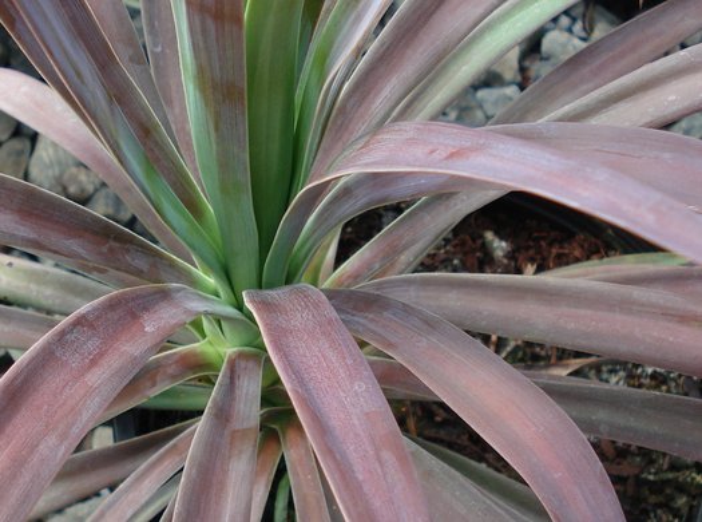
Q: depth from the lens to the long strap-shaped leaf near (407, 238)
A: 25.6 inches
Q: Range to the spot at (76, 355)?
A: 19.2 inches
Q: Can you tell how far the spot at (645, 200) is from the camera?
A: 16.4 inches
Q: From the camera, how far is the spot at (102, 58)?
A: 20.6 inches
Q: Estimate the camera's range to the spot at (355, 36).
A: 22.3 inches
